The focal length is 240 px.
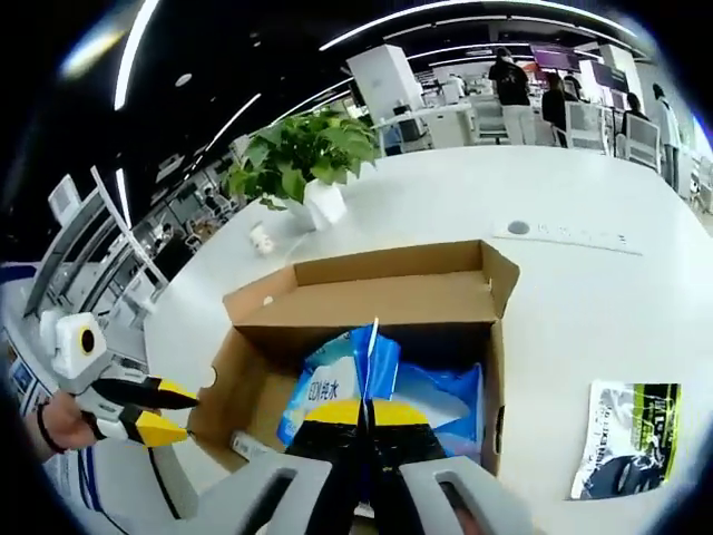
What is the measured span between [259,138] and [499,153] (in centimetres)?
71.1

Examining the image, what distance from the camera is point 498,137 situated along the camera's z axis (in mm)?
2071

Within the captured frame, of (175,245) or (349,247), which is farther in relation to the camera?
(175,245)

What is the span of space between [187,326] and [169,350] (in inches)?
3.83

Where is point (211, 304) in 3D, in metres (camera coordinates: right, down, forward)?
(-0.430, 0.048, 0.552)

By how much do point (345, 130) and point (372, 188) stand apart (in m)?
0.247

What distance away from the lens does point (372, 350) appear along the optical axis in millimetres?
130

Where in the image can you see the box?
(368, 284)

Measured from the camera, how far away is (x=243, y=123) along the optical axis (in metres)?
4.142

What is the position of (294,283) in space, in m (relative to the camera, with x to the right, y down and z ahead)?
(-0.120, -0.006, 0.386)

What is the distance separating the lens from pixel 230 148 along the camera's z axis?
4418 millimetres

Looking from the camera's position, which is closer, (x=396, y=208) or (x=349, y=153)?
(x=349, y=153)

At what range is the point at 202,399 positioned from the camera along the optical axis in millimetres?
199

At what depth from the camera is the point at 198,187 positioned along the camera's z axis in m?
4.343

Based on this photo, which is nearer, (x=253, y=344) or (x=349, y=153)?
(x=253, y=344)

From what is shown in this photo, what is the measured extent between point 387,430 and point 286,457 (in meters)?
0.039

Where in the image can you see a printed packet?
(624,435)

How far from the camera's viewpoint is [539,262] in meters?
0.264

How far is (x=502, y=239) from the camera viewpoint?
0.323 m
